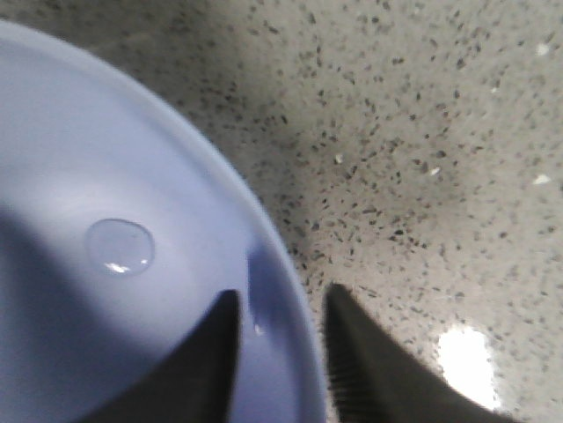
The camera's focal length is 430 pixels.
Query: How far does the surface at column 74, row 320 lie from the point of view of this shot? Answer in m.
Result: 0.152 m.
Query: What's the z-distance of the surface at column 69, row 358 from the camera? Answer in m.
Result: 0.155 m.
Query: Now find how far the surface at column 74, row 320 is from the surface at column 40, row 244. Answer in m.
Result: 0.029 m.
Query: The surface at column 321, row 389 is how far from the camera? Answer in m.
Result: 0.136 m.
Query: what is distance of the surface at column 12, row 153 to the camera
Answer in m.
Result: 0.137 m.
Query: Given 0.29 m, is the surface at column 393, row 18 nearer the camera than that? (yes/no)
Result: Yes.
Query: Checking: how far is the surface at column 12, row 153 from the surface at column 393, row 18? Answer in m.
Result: 0.128 m.
